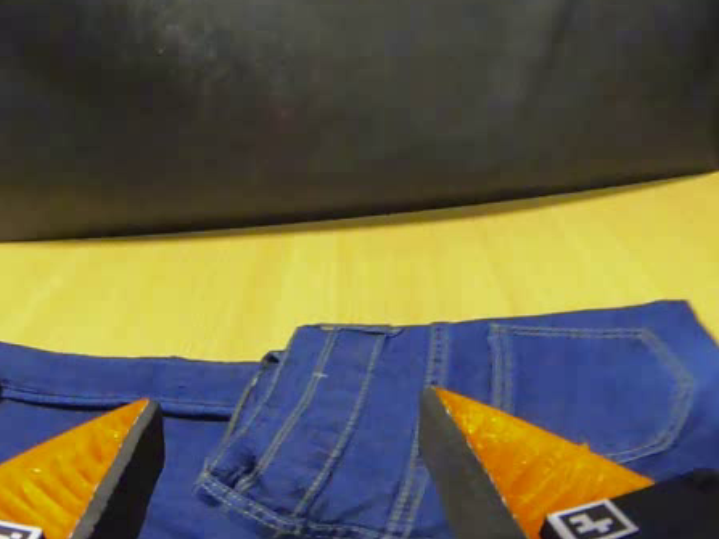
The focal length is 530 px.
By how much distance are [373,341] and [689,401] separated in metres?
0.220

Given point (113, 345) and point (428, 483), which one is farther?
point (113, 345)

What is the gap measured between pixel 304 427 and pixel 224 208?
33.7 cm

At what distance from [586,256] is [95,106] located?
522mm

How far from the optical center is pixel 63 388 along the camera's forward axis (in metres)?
0.355

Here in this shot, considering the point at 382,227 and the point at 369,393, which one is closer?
the point at 369,393

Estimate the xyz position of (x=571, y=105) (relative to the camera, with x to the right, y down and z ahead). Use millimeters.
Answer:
(230, -183, 484)

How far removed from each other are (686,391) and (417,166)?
14.57 inches

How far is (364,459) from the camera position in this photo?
0.910 feet

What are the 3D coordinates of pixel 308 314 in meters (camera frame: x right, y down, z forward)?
(-0.044, 0.046, 0.450)

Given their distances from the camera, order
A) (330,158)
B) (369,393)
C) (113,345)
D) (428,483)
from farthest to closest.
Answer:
1. (330,158)
2. (113,345)
3. (369,393)
4. (428,483)

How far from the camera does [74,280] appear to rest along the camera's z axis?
522 millimetres

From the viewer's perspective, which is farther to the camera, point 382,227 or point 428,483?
point 382,227

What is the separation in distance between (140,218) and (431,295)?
0.349 metres

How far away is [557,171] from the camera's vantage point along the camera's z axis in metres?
0.536

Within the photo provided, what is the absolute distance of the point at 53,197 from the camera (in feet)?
1.747

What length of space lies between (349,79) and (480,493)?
446 millimetres

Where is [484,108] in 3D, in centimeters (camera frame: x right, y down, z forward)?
(13.1, -17.8, 48.6)

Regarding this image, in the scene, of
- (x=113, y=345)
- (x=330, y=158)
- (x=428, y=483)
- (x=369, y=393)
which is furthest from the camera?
(x=330, y=158)

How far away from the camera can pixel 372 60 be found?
0.451 metres

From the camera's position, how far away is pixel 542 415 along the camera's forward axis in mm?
280

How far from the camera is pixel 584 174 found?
540 mm

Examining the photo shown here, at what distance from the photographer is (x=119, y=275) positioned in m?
0.526
